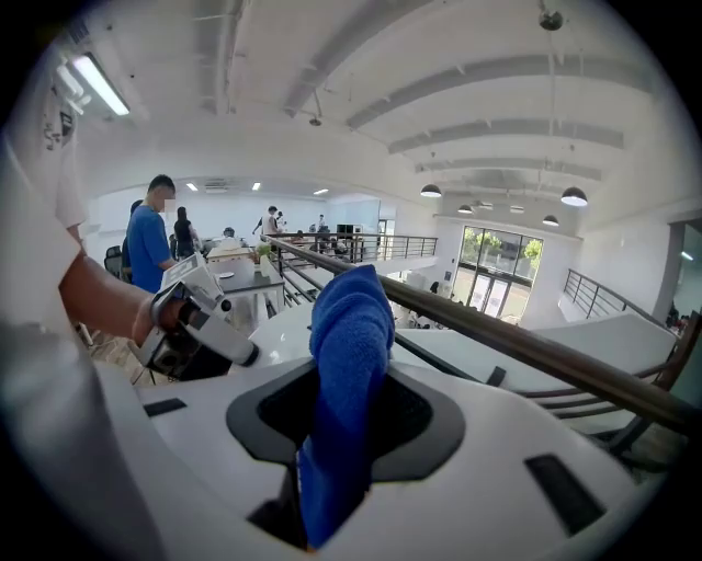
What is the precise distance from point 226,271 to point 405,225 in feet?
19.357

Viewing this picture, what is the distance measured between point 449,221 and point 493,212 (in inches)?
79.50

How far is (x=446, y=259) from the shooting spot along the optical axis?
717.3 centimetres

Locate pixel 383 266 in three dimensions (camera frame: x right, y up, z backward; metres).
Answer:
(1.068, 0.403, -5.389)

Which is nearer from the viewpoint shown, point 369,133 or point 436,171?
point 369,133

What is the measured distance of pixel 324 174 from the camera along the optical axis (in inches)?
139.42

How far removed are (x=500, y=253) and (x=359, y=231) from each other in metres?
5.830

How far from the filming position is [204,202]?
16.973 feet

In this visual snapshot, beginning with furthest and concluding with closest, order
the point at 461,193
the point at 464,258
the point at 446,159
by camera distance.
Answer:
1. the point at 464,258
2. the point at 461,193
3. the point at 446,159

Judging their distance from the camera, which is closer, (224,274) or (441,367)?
(441,367)

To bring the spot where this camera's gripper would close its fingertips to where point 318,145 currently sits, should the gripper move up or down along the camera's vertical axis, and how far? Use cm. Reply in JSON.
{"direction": "up", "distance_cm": 313.3}

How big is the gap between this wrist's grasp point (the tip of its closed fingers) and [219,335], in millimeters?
113

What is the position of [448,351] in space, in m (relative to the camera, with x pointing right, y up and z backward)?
(1.225, -0.912, -1.824)

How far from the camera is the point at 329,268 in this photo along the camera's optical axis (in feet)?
3.240

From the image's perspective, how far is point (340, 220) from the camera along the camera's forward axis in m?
7.308

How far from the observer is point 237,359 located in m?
0.119

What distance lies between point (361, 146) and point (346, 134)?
1.770 ft

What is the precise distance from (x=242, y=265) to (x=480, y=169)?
6089 millimetres

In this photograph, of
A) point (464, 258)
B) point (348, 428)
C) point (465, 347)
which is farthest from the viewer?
point (464, 258)

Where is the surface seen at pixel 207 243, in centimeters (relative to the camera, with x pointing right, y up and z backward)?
(-509.3, 125.8, -477.0)

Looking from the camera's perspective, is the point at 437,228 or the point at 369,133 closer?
the point at 369,133

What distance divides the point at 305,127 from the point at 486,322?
14.625ft

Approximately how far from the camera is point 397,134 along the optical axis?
3.358 m

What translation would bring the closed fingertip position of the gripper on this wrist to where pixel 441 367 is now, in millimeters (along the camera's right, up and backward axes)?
(329, -263, -400)

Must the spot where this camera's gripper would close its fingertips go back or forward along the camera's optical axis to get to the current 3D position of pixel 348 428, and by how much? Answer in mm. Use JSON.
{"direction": "back", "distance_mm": 38}

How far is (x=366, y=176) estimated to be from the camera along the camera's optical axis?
4.181 meters

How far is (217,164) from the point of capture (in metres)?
2.241
